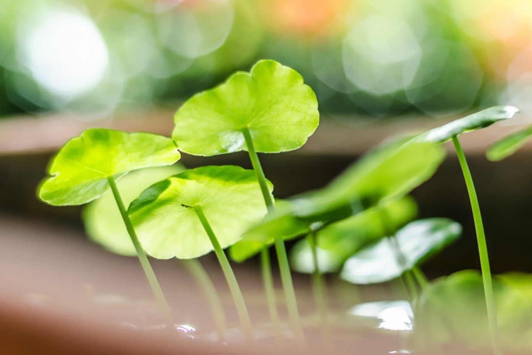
The span of the plant sprout near (x=255, y=131) from edge to edge is 0.030 meters.
For the thin plant stalk near (x=278, y=246), the width is 0.002 meters.
End to end, the thin plant stalk near (x=278, y=246) spans about 0.054 meters.
